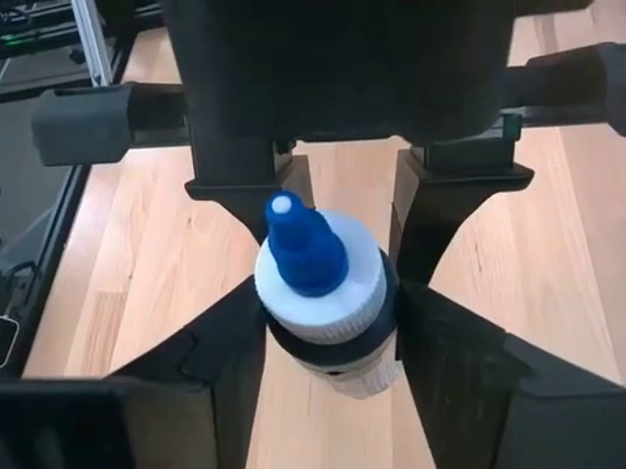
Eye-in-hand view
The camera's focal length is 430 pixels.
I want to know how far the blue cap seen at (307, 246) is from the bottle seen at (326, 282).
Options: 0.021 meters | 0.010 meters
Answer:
0.010 meters
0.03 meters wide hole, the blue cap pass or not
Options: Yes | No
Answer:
Yes
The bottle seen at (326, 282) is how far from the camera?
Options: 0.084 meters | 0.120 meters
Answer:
0.084 meters
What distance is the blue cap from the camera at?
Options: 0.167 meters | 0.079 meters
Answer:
0.079 meters
